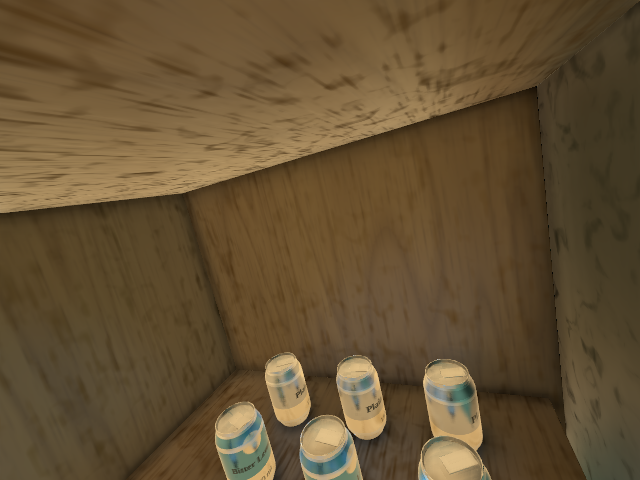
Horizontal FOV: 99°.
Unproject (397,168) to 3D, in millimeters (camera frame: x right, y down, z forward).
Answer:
(98, -90, 346)

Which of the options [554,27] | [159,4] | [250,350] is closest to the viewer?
[159,4]

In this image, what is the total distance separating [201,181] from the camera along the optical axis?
1.328ft

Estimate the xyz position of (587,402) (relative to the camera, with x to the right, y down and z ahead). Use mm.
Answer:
(264, 160, 271)

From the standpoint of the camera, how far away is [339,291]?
42.2cm

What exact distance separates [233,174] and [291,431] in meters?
0.374

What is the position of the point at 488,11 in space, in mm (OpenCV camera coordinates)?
(67, -91, 109)

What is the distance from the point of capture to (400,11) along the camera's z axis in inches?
3.77

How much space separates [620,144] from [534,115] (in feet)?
0.463

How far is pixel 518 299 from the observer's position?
32.8 cm

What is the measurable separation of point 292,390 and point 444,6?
407mm

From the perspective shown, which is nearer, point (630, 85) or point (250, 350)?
point (630, 85)

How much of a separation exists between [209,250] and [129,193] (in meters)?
0.175

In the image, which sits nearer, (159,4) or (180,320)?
(159,4)

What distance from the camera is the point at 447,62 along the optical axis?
15.4cm

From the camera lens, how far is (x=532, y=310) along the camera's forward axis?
325 mm

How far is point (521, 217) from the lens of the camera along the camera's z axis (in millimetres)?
307

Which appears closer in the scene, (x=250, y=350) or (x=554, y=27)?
(x=554, y=27)

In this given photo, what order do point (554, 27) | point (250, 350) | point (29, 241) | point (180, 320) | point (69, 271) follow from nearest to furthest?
point (554, 27) → point (29, 241) → point (69, 271) → point (180, 320) → point (250, 350)

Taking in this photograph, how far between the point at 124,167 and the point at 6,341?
0.801 ft

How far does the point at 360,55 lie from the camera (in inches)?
4.79

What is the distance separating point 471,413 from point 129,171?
0.403 meters

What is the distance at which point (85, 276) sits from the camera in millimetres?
354
